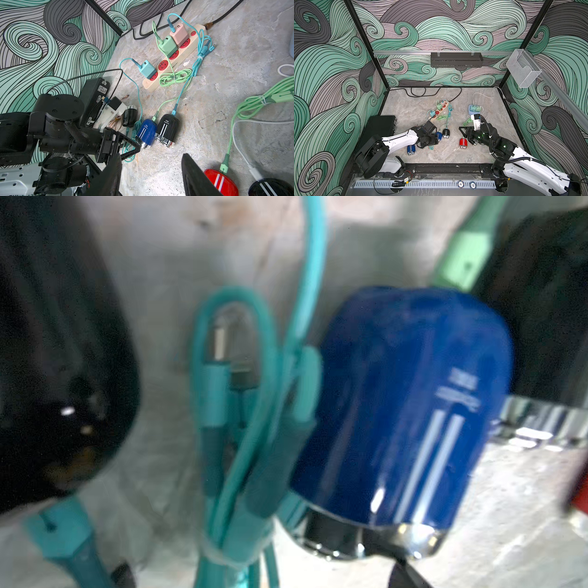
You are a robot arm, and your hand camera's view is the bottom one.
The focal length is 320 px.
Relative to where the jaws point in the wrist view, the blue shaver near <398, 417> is 5cm up.
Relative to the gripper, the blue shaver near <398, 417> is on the right.
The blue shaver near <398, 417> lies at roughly 7cm from the camera.
